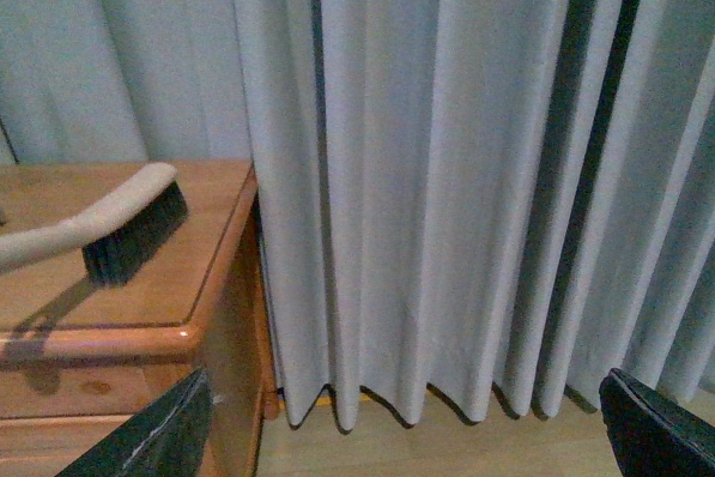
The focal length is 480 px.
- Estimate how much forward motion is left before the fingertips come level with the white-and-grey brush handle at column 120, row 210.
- 315mm.
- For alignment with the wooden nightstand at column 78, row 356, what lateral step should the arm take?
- 233mm to the left.
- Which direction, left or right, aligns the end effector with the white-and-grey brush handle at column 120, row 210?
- Left.
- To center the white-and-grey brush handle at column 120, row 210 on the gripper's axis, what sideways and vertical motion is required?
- 224mm to the left; 87mm down.
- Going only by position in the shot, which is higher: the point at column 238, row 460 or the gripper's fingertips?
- The gripper's fingertips.
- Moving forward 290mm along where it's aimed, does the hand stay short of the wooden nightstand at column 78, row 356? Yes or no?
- No.
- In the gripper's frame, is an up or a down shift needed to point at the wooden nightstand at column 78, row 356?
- Down.
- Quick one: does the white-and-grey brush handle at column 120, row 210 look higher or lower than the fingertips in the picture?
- Higher.
